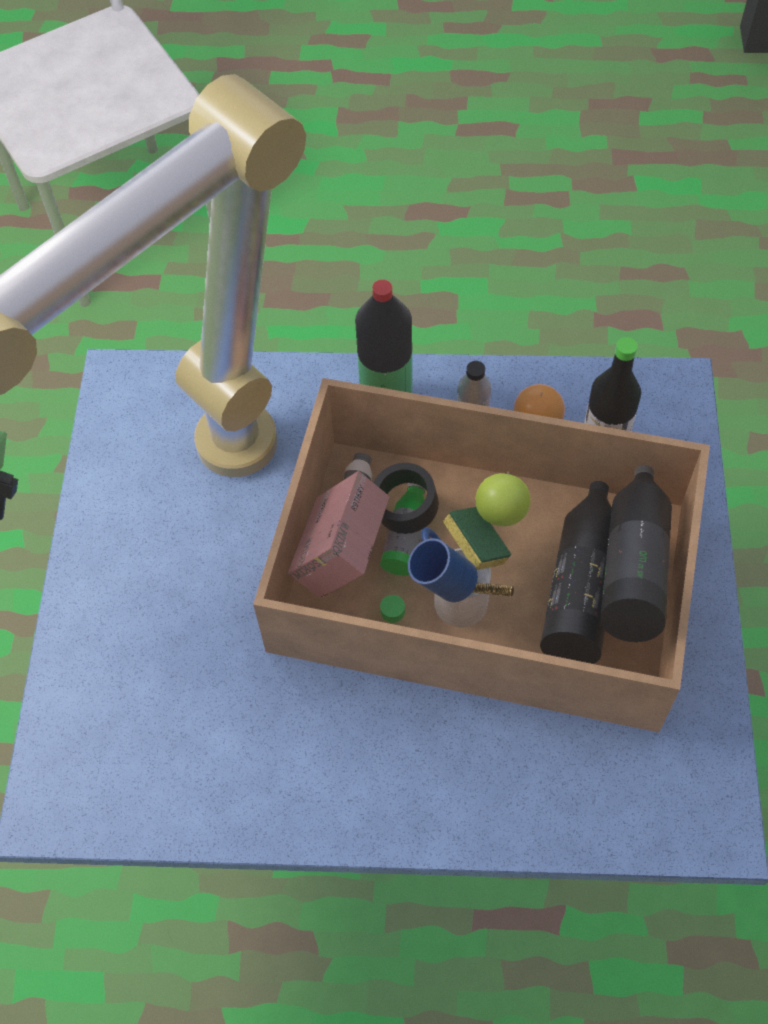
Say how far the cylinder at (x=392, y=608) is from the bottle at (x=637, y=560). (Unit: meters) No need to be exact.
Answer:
0.4 meters.
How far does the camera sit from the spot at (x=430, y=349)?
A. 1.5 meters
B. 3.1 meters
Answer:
B
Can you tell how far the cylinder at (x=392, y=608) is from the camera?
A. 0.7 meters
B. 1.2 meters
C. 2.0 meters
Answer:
C
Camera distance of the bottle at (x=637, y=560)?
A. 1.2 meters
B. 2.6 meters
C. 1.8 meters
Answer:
C
